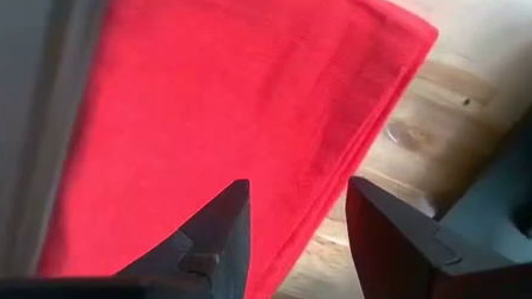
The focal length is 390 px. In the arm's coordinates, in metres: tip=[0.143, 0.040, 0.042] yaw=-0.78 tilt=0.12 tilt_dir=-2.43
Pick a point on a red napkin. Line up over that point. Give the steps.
Red napkin: pixel (257, 64)
Spot straight below the gripper: (286, 108)
Gap right in the picture ≈ -0.011 m
Gap up in the picture ≈ 0.018 m
Picture right, in the arm's axes = (cos(yaw), sin(yaw)) = (cos(-0.78), sin(-0.78)) = (0.711, -0.703)
Picture up, in the arm's axes = (-sin(yaw), cos(yaw)) = (0.703, 0.711)
Move = gap right × picture right + gap up × picture up = -0.011 × (0.711, -0.703) + 0.018 × (0.703, 0.711) = (0.005, 0.021) m
Goal = tip + move = (0.143, 0.040) + (0.005, 0.021) = (0.148, 0.061) m
Distance to move = √(0.005² + 0.021²) = 0.022 m
Lined up already (within 0.02 m)? 0.022 ≥ 0.02, so no
